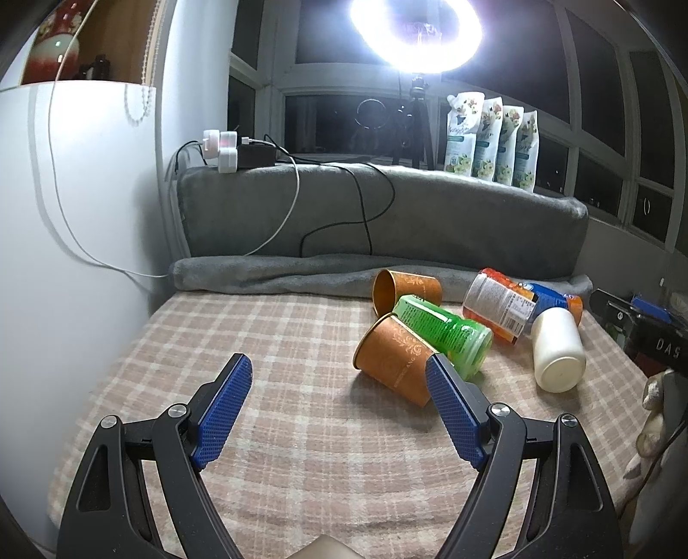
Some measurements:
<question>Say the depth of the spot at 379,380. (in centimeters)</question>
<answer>23.8</answer>
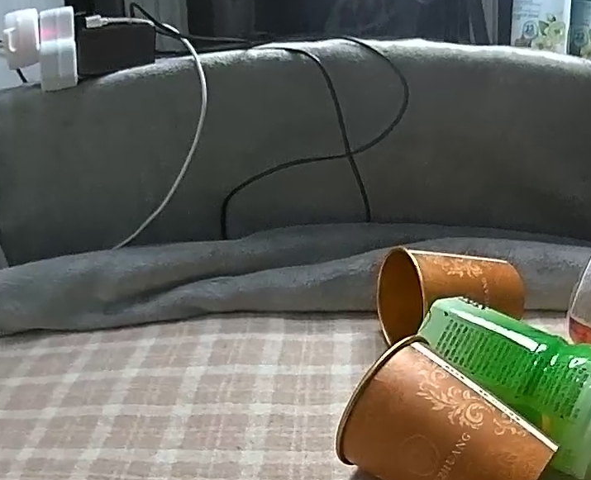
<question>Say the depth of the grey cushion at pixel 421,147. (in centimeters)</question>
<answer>37.2</answer>
